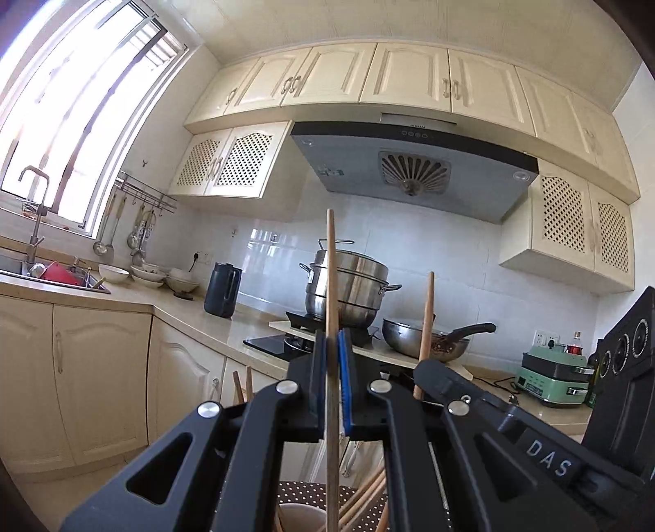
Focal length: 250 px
Input: quick q: pixel [340, 179] farther from cam than the brown dotted cloth at [303, 490]? Return a boolean.
Output: true
Input: Need depth of pixel [236, 163] from the camera. Roughly is fine.
Output: That's 113 cm.
Input: Compute the depth difference, pixel [393, 342] minus pixel [440, 395]. Roughly is fine.
Output: Pixel [393, 342] is farther by 65 cm.
Input: Please tell me the depth of pixel [247, 317] as seen from the camera. Roughly is fine.
Output: Close to 119 cm.
